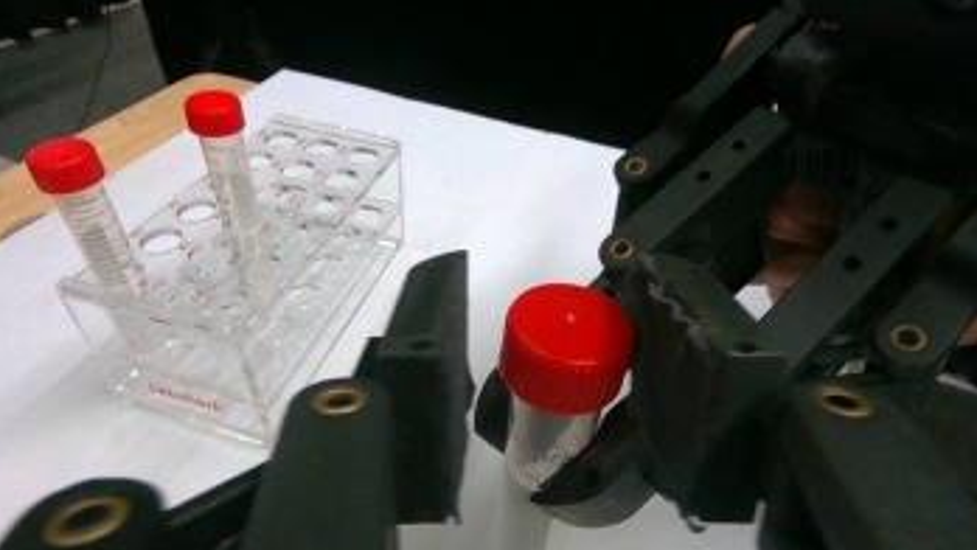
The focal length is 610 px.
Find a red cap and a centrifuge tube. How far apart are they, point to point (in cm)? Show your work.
Red cap: pixel (568, 329), depth ~ 9.9 cm
Centrifuge tube: pixel (214, 108), depth ~ 23.4 cm
Offset across the image ~ 14.2 cm
Depth offset = 23.4 - 9.9 = 13.5 cm
Straight-line distance = sqrt(offset across the image**2 + depth offset**2) = sqrt(14.2**2 + 13.5**2) = 19.6 cm
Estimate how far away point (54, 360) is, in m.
0.30
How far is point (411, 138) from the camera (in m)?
0.48
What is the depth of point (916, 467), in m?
0.06
